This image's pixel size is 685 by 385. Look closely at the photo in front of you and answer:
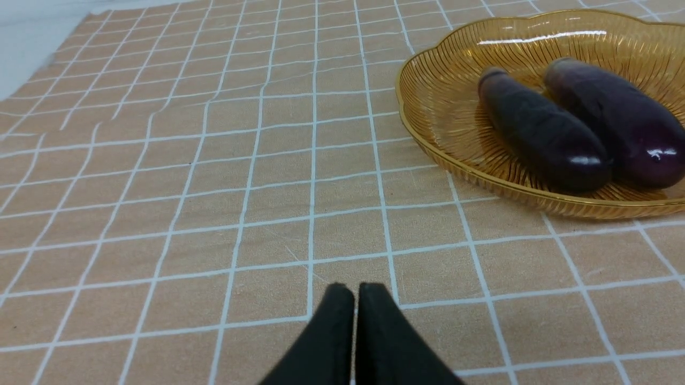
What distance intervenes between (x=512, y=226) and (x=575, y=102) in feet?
0.339

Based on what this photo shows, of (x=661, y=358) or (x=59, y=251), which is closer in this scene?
(x=661, y=358)

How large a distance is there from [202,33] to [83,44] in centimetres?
14.7

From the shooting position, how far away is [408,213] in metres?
0.310

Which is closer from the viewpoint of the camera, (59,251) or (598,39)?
(59,251)

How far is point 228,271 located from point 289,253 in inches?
1.49

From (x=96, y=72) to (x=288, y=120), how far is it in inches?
9.96

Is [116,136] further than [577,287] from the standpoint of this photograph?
Yes

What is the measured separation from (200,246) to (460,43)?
0.264m

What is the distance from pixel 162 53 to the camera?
541 mm

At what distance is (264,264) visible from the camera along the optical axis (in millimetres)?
293

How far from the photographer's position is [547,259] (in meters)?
0.270

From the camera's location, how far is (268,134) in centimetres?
39.9

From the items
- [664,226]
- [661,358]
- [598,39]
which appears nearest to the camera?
[661,358]

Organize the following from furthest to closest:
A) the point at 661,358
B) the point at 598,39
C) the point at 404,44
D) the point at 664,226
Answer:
1. the point at 404,44
2. the point at 598,39
3. the point at 664,226
4. the point at 661,358

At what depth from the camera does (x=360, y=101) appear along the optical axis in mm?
419

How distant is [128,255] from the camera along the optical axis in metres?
0.311

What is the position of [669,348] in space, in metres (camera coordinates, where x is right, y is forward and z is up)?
(0.150, 0.224, -0.070)

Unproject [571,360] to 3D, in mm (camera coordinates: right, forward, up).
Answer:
(105, 226, -75)

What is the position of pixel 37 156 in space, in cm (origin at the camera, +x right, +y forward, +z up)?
(-25.8, 40.8, 3.5)

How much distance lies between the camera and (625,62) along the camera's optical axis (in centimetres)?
38.0

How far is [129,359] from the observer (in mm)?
254

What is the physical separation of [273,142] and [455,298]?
0.659 feet
